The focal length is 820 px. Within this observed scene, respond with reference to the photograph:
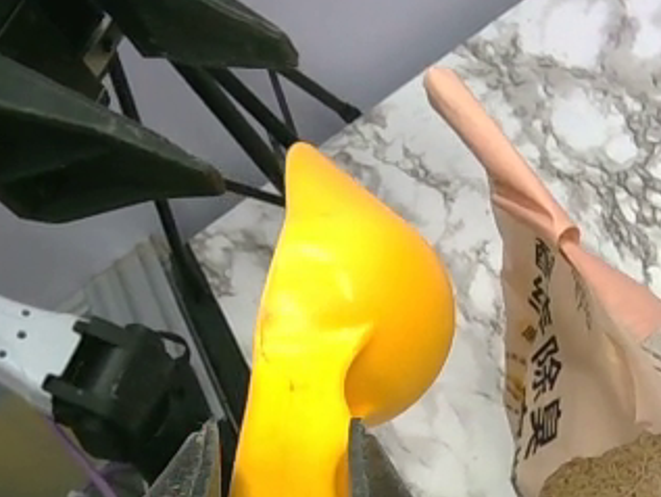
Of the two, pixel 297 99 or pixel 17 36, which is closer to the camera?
pixel 17 36

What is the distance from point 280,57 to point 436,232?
43.3 centimetres

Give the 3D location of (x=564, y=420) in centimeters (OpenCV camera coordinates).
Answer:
(8.9, 6.5, 30.6)

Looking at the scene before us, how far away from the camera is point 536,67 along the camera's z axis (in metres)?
0.782

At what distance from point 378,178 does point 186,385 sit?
0.265m

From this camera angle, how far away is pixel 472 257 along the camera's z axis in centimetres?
66.5

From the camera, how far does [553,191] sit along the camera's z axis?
0.673 m

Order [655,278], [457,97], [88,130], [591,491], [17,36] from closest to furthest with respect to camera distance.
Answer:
[88,130] → [17,36] → [457,97] → [591,491] → [655,278]

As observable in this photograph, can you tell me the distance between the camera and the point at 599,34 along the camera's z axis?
77.2cm

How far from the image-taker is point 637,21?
759 millimetres

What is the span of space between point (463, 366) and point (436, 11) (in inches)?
16.50

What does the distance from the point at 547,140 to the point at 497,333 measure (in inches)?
7.77

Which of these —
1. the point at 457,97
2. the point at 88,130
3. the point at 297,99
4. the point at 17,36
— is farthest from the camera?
the point at 297,99

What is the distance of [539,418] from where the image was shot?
325 millimetres

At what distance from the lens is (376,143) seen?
2.688ft

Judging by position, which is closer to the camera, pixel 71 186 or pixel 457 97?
pixel 71 186

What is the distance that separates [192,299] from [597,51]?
43.6 cm

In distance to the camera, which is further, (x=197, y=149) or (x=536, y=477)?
(x=197, y=149)

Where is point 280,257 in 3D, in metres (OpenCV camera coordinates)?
(-0.012, 0.002, 0.190)

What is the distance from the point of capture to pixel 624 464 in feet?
1.326

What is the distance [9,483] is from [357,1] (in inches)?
22.26

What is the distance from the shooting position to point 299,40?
0.821 m

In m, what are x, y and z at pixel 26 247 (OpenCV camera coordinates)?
(-0.312, 0.000, 0.840)
